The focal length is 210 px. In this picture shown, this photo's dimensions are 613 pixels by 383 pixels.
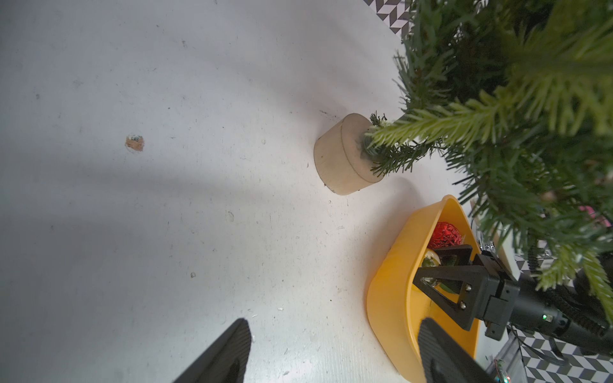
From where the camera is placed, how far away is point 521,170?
0.114 meters

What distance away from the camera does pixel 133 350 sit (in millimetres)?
133

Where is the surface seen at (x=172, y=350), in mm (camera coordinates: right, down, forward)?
(-97, 96, 144)

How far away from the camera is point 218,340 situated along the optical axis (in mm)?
74

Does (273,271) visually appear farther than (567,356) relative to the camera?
No

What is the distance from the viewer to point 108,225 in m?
0.137

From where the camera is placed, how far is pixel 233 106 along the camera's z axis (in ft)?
0.698

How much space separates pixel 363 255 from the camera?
28.6 centimetres

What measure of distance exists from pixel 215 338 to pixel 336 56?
0.393 meters

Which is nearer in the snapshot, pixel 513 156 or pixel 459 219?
pixel 513 156

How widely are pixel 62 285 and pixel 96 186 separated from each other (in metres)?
0.056

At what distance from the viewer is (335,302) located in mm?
239

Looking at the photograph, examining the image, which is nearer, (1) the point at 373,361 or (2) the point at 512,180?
(2) the point at 512,180

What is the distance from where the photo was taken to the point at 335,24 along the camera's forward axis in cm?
38.0

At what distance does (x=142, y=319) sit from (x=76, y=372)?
3.3cm

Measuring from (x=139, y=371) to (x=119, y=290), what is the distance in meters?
0.048

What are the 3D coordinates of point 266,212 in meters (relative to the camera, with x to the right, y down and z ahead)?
(-0.049, 0.013, 0.210)
